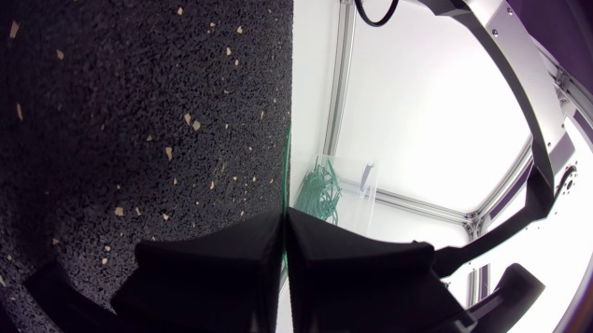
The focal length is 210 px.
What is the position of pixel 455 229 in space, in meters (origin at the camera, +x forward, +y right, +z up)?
(0.711, 0.698, -0.287)

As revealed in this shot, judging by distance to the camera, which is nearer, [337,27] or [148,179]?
[148,179]

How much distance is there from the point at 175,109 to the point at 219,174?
0.217ft

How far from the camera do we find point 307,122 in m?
0.39

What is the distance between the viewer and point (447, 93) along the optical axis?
46.7cm

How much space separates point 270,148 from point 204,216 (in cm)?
10.9

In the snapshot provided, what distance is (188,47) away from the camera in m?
0.08

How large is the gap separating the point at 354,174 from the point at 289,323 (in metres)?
0.47

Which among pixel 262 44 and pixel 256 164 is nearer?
pixel 262 44

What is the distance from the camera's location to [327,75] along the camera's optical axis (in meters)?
0.46

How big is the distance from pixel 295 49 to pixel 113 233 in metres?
0.25

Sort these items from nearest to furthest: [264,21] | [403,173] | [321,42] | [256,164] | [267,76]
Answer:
[264,21] < [267,76] < [256,164] < [321,42] < [403,173]

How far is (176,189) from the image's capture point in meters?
0.10

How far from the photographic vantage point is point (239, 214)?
0.19 metres

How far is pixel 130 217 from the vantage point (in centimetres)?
7.5

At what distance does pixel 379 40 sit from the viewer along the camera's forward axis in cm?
45.7

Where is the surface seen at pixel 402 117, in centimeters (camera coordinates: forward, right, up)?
(58.4, 32.9, 14.5)

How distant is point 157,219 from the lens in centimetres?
9.4

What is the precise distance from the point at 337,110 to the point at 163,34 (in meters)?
0.59

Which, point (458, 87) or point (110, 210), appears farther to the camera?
point (458, 87)

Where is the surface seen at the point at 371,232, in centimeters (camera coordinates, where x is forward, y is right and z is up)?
(72.7, 27.7, -24.7)

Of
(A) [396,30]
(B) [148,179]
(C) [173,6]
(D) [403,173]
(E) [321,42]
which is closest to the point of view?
(C) [173,6]

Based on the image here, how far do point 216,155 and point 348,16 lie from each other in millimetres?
495
